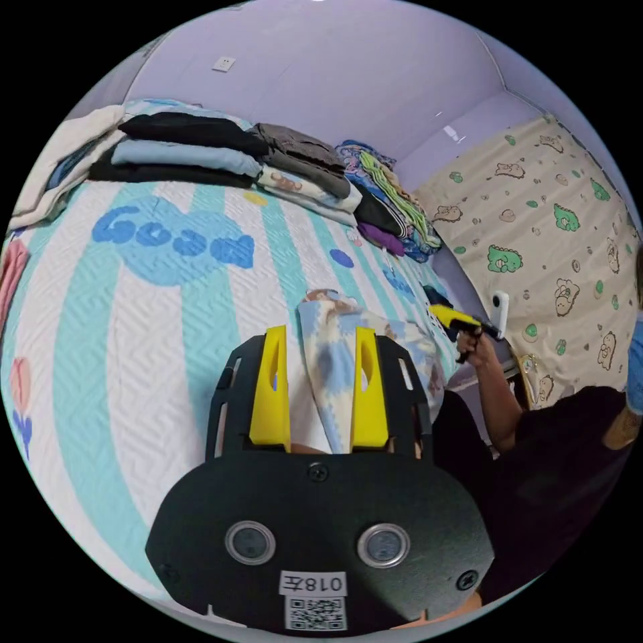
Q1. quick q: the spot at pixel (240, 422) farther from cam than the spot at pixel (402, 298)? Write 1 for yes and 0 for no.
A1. 0

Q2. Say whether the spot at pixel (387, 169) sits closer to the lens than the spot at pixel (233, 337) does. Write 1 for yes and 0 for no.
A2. 0

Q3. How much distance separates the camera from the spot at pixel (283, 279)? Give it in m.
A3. roughly 0.313m

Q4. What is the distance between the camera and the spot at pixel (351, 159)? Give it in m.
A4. roughly 1.069m

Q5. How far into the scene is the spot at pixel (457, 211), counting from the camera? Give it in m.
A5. roughly 1.035m

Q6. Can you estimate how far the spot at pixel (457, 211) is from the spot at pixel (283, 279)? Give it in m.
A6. roughly 1.515m

